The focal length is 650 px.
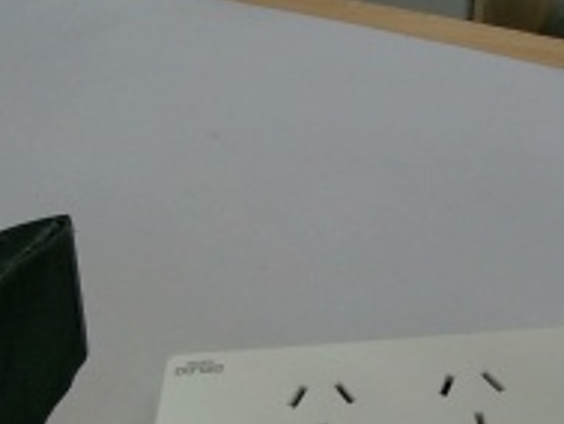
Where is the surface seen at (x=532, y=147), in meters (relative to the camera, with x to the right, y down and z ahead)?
(0.130, -0.033, 0.327)

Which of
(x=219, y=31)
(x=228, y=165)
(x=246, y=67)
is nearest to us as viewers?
(x=228, y=165)

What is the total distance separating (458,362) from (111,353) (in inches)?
4.91

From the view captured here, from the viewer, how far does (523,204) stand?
290 millimetres

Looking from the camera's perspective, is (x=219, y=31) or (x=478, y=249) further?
(x=219, y=31)

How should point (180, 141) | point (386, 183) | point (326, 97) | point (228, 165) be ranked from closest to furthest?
point (386, 183)
point (228, 165)
point (180, 141)
point (326, 97)

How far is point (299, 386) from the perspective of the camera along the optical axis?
19.3 centimetres

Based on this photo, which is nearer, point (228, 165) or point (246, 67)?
point (228, 165)

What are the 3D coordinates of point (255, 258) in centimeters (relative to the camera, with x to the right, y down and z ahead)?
(-1.1, 1.9, 27.7)

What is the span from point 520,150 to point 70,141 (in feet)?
0.801

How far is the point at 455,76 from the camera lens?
0.396 metres

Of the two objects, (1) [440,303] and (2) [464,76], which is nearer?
(1) [440,303]

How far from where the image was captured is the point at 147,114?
0.387 metres

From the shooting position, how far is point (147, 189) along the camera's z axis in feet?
1.065

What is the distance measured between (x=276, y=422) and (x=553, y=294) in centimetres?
12.5

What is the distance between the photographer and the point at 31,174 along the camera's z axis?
1.132 feet

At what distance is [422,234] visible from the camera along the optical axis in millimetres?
280

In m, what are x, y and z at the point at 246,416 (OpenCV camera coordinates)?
(-0.010, 0.058, 0.187)

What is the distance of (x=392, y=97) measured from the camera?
38.2cm

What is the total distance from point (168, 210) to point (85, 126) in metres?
0.106

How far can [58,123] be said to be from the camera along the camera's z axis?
0.387 meters

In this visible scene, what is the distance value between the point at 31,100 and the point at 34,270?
1.195 feet

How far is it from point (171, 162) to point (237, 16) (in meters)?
0.208
